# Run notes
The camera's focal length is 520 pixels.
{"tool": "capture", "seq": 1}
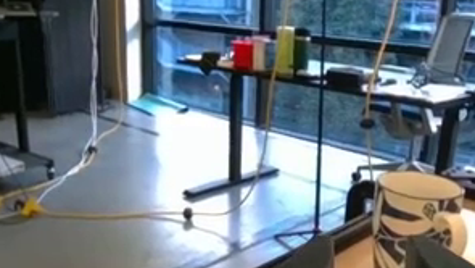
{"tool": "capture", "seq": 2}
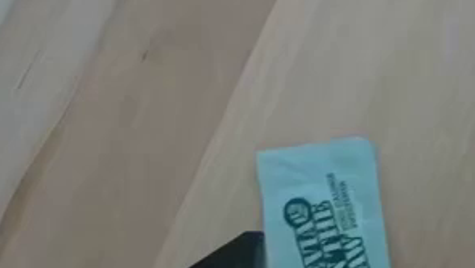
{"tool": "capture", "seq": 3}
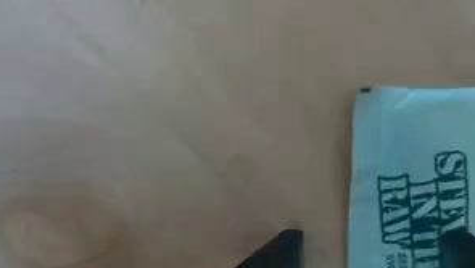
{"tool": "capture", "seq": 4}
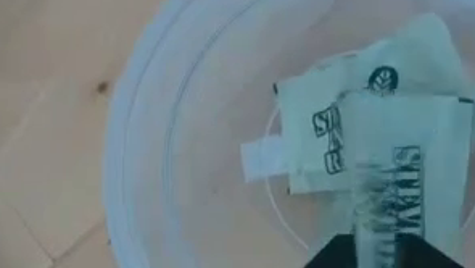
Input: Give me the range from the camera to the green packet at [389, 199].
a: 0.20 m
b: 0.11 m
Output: b
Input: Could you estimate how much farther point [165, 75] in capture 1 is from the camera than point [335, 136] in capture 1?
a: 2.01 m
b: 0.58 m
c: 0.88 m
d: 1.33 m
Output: d
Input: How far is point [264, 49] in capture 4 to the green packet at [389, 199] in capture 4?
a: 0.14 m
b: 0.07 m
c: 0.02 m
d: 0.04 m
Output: b
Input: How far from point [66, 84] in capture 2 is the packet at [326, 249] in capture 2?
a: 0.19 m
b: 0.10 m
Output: b
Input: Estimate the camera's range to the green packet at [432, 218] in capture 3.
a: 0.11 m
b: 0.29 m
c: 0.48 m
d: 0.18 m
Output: a
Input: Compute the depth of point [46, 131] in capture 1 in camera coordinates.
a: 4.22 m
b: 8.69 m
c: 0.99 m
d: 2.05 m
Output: a
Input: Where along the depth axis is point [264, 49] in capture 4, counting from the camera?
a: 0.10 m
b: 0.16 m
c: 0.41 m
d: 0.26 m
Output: b
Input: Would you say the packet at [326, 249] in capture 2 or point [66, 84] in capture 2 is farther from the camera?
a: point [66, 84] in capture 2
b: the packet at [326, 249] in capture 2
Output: a
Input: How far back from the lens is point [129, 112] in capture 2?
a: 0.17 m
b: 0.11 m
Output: a
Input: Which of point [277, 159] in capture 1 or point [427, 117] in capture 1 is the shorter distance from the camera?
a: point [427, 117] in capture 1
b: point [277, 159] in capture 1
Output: a
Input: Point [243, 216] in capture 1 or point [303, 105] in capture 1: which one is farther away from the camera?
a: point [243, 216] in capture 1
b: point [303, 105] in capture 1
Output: b
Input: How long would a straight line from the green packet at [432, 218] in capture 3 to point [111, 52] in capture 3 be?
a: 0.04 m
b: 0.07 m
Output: b
